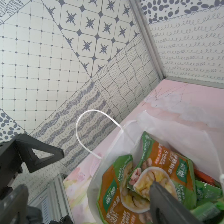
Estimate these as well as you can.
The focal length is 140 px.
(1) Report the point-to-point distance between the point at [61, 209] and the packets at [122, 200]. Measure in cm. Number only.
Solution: 40.8
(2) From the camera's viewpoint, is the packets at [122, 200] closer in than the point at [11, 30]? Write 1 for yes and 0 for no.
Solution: 1
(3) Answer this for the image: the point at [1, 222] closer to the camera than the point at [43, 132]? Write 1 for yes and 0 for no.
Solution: 1
